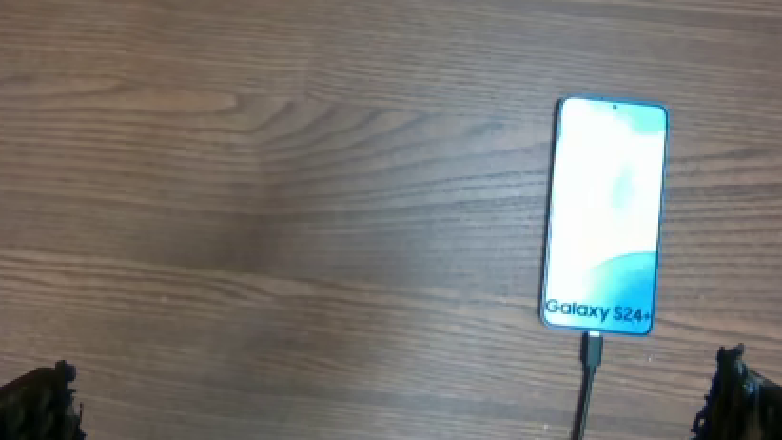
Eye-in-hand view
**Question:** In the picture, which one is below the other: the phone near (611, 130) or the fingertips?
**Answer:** the fingertips

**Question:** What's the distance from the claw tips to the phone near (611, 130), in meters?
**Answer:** 0.373 meters

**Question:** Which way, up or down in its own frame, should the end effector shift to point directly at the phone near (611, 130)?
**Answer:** down

